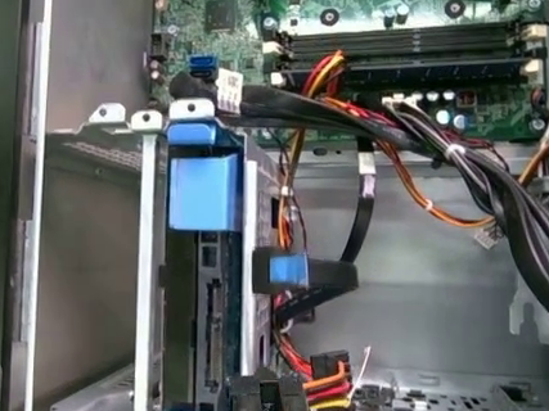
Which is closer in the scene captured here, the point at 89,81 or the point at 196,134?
the point at 196,134

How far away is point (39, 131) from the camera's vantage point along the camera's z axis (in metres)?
0.186

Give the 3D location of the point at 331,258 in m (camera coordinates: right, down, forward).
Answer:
(0.036, 0.034, 0.333)

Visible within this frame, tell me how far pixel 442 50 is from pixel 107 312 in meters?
0.248

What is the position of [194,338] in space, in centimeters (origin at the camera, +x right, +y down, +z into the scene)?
(-3.0, 4.9, 18.7)

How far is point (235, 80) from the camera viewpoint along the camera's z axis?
0.826 ft

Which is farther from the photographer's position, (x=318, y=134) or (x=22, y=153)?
(x=318, y=134)

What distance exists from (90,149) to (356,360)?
8.10 inches

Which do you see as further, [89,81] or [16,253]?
[89,81]

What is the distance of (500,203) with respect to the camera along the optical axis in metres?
0.236

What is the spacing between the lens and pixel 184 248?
0.622ft

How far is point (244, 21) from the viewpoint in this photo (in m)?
0.334

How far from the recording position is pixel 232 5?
0.336m

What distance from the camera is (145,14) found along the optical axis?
33.9 cm

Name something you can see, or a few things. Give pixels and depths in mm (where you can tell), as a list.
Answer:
- disk [206, 320]: 187 mm
- blue-plugged wire [286, 271]

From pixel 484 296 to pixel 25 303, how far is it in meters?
0.258

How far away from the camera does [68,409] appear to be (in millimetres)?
202

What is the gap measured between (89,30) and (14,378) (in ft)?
0.594
